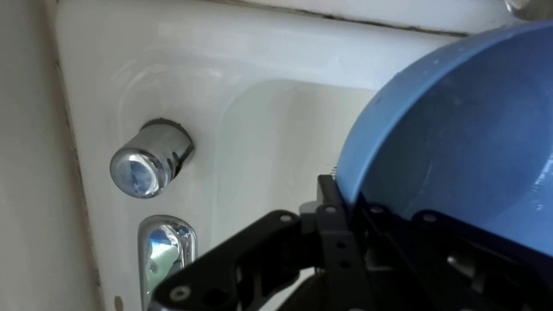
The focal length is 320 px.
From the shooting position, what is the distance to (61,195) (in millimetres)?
297

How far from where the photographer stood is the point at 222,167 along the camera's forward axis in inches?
11.27

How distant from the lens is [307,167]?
0.278 meters

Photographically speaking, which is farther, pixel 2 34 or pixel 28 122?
pixel 28 122

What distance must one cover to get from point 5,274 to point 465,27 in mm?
403

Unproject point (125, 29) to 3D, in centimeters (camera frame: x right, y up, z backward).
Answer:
(-11.1, 9.3, -23.7)

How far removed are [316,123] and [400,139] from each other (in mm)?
97

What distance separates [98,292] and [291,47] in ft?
1.173

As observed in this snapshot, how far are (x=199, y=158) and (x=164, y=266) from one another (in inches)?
5.10

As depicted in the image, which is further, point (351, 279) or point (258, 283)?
point (258, 283)

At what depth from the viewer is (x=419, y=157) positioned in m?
0.178

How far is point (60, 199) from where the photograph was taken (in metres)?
0.297

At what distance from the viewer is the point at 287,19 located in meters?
0.227

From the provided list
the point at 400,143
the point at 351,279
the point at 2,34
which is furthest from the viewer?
the point at 2,34

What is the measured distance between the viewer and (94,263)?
0.358m

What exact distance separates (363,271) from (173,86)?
0.216 m

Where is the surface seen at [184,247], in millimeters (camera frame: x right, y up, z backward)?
(-93, -93, -321)

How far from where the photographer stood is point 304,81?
0.789 ft

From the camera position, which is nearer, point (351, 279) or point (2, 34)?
point (351, 279)

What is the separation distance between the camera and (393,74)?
229mm

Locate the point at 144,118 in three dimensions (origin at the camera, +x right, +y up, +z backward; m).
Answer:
(-0.110, 0.031, -0.267)

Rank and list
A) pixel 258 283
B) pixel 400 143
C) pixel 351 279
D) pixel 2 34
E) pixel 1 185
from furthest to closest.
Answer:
pixel 1 185, pixel 2 34, pixel 400 143, pixel 258 283, pixel 351 279

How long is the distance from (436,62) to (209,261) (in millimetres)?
110
